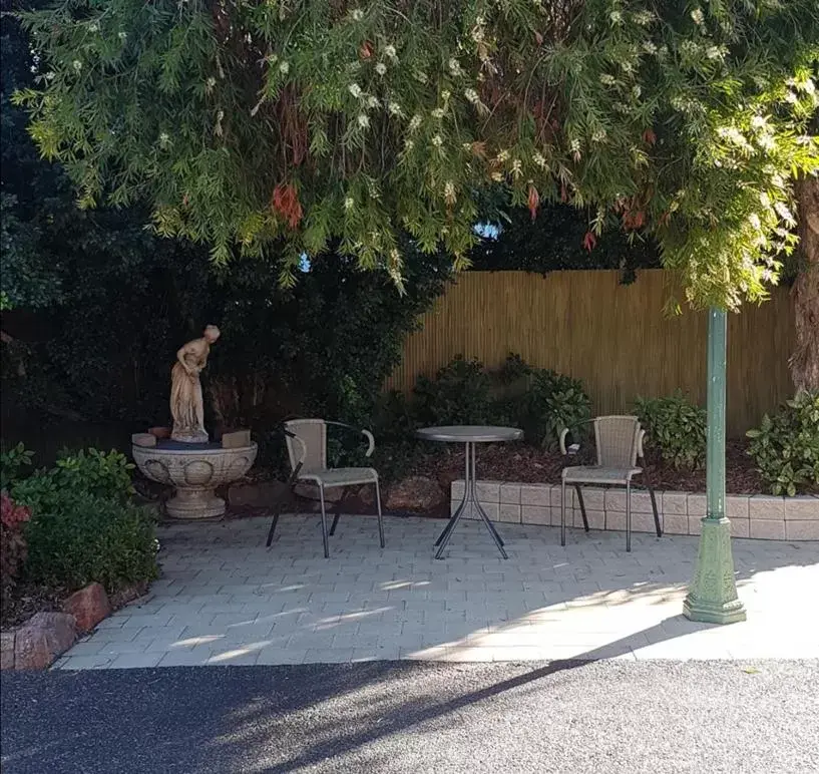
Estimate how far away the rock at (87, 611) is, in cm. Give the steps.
Opposite edges: (63, 612), (101, 585)
Actual size ≈ 24.2 cm
Size in the image = √((101 − 63)² + (612 − 585)²) = 47 px
Focal length ≈ 890 px
Distance = focal length × actual size ÷ size in the image = 890 × 24.2 ÷ 47 = 458.3 cm
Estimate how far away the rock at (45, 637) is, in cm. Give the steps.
Opposite edges: (14, 638), (77, 638)
Actual size ≈ 29.5 cm
Size in the image = 77 − 14 = 63 px
Distance = focal length × actual size ÷ size in the image = 890 × 29.5 ÷ 63 = 416.7 cm
